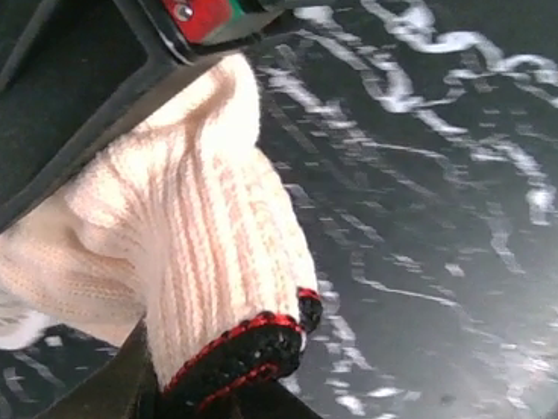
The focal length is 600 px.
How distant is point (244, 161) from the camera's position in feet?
0.404

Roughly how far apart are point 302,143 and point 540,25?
0.153 meters

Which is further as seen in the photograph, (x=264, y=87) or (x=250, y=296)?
(x=264, y=87)

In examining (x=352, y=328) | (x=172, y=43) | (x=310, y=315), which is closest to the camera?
(x=172, y=43)

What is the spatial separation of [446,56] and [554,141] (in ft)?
0.259

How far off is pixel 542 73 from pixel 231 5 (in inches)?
13.14

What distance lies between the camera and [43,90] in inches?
4.69

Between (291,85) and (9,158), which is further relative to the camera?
(291,85)

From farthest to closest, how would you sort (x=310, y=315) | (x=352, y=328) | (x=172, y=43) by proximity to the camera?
(x=352, y=328) > (x=310, y=315) > (x=172, y=43)

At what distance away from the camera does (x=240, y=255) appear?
10.4cm

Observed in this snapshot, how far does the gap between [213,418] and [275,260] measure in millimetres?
34

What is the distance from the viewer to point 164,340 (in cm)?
9.9

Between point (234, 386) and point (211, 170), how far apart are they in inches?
1.71

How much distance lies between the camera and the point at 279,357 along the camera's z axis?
0.098m

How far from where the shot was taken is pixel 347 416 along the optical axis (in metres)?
0.358

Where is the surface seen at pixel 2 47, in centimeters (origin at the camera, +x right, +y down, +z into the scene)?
(-5.8, -3.4, 12.1)

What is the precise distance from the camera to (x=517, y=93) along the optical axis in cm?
37.6

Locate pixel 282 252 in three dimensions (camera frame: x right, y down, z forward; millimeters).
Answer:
(0, 8, 108)

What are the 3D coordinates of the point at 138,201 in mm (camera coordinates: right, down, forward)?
(-29, -2, 122)

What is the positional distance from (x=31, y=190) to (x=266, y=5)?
0.069m

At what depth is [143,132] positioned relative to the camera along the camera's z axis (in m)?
0.125

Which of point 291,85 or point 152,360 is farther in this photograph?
point 291,85

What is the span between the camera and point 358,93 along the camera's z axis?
0.380m
